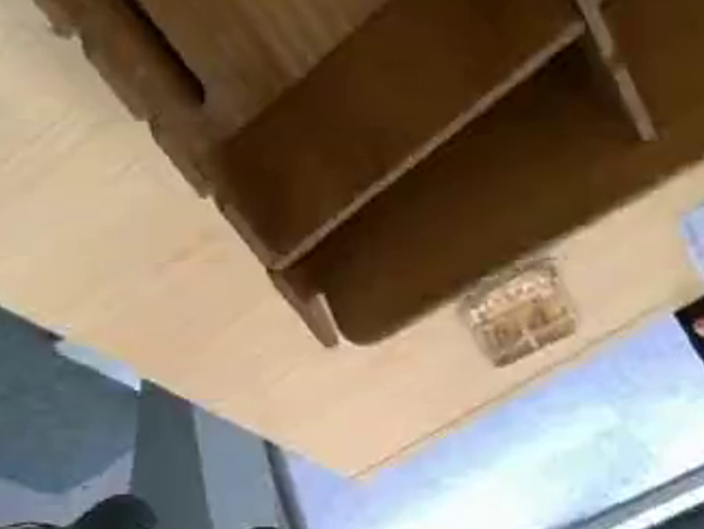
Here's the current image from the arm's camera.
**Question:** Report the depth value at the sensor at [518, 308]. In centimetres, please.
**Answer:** About 55.6 cm.

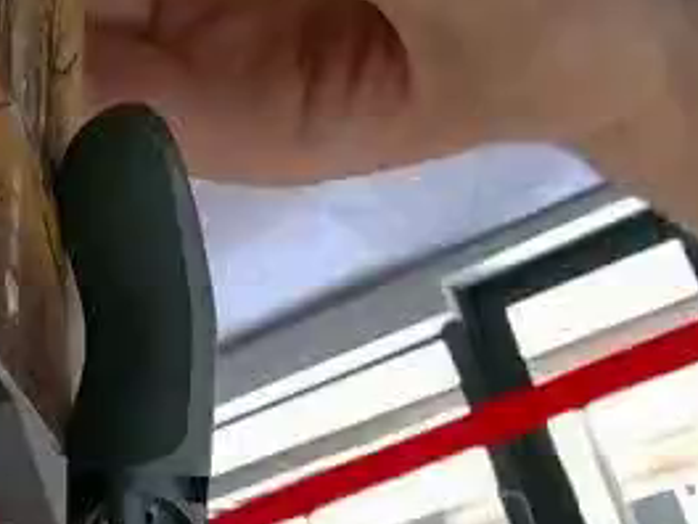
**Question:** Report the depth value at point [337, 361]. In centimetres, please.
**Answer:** About 345.5 cm.

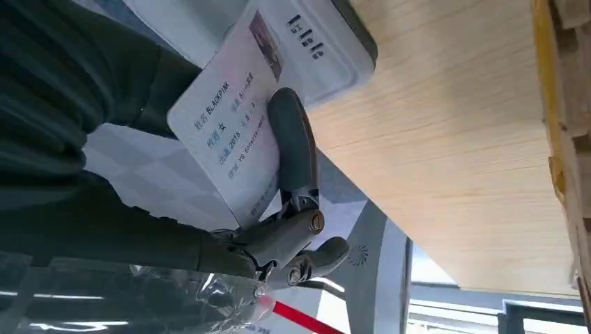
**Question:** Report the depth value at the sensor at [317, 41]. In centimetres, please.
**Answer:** About 13.3 cm.

